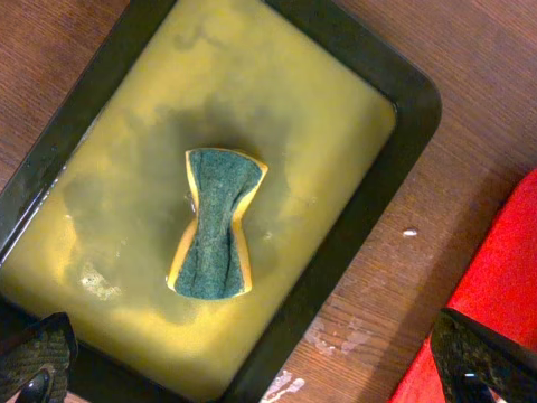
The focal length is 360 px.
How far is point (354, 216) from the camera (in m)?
0.245
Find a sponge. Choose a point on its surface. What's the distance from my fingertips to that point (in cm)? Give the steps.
Where the fingertips would meet: at (251, 331), depth ≈ 9.5 cm
Sponge: at (208, 275), depth ≈ 21.9 cm
Ahead = object depth − fingertip depth = 21.9 − 9.5 = 12.4 cm
Right of the fingertips ≈ -2.7 cm
Down from the fingertips ≈ 1.0 cm
Straight-line distance = √(ahead² + right² + down²) = √(12.4² + (-2.7)² + 1.0²) = 12.7 cm
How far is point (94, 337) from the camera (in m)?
0.238
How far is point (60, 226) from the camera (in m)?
0.230
